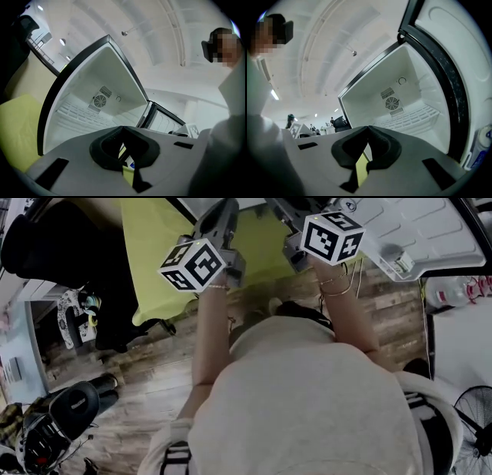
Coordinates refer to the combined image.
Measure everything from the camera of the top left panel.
How wide is the round fan grille near (99, 101), so I know how far to open the claw? around 77mm
Tell me which of the shelf near (82, 115) and the round fan grille near (99, 101) is more distant from the lens. the round fan grille
